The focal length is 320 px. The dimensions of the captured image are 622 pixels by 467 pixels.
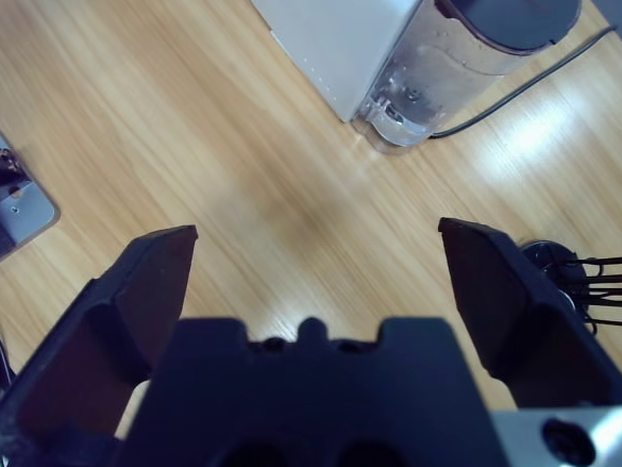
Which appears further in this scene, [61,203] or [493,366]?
[61,203]

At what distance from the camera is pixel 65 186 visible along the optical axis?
0.28 metres

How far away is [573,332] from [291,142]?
0.976ft

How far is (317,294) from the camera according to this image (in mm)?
310

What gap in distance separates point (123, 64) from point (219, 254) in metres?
0.21

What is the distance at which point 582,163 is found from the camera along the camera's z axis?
1.269 feet

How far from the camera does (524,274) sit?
77 millimetres

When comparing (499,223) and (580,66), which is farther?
(580,66)

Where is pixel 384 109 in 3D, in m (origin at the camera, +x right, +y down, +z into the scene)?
(0.066, -0.112, 0.287)

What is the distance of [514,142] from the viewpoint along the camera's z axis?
0.37 metres

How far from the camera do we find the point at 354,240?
1.063 ft

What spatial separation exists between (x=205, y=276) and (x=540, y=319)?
0.887 feet

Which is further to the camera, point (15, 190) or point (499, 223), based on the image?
point (499, 223)

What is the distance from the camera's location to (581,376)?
0.06 metres

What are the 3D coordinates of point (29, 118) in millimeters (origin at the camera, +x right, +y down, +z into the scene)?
(-260, -106, 288)

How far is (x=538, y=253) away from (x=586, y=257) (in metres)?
0.07

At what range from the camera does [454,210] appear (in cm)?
34.9
